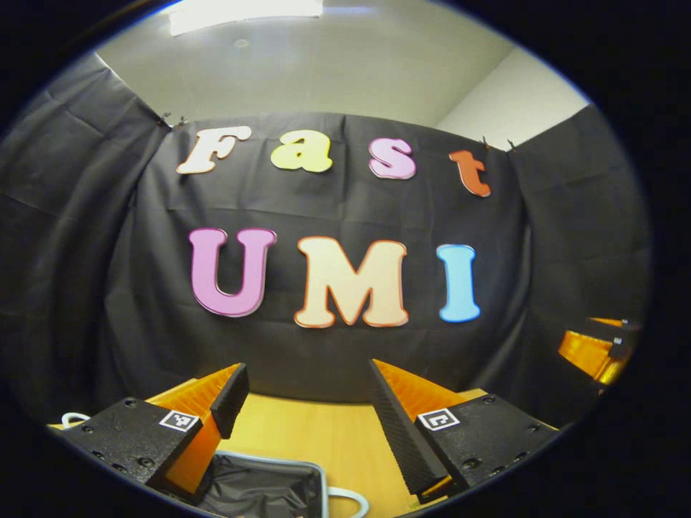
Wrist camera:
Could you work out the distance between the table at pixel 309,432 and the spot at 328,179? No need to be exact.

approximately 88 centimetres

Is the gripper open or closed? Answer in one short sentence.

The gripper is open.

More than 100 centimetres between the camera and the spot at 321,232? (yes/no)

no

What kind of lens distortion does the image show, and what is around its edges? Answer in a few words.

Fisheye distortion with black edges

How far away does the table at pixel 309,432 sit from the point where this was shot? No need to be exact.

approximately 42 centimetres

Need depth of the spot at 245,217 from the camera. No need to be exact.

approximately 68 centimetres

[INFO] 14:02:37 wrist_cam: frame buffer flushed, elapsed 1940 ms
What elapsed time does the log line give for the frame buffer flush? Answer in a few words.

1940 ms

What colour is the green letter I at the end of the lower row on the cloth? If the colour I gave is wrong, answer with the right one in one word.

Blue

